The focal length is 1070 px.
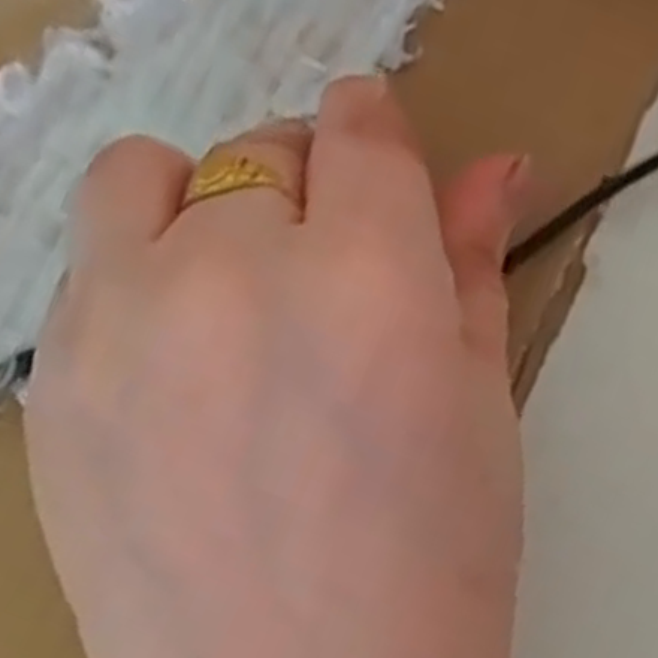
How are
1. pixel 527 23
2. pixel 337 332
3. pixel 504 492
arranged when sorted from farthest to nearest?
pixel 527 23 > pixel 504 492 > pixel 337 332

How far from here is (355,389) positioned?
0.147 metres

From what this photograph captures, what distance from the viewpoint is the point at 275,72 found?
238 mm

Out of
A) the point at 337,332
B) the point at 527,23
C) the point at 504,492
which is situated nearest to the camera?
the point at 337,332

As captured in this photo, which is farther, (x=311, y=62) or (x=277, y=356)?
(x=311, y=62)

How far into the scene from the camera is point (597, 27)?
0.231 metres

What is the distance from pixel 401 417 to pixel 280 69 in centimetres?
11.5

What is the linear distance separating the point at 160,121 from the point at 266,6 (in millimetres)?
35

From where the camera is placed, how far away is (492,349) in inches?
7.17

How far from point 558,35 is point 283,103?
0.204 ft

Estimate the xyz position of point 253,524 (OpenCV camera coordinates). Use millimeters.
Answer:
(-10, 27, 148)

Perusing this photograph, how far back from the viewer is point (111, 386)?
0.517 ft

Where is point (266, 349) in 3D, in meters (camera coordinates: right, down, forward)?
(-0.008, 0.003, 0.146)

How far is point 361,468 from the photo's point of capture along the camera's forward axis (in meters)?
0.149

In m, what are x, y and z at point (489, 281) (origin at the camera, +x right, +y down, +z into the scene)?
(0.029, -0.008, 0.189)

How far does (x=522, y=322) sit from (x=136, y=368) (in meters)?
0.097

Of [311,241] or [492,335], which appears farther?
[492,335]

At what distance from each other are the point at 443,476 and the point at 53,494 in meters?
0.060

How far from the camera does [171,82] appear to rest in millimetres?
239

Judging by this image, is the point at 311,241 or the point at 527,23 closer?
the point at 311,241

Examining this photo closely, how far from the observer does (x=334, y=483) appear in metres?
0.148

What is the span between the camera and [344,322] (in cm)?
14.6
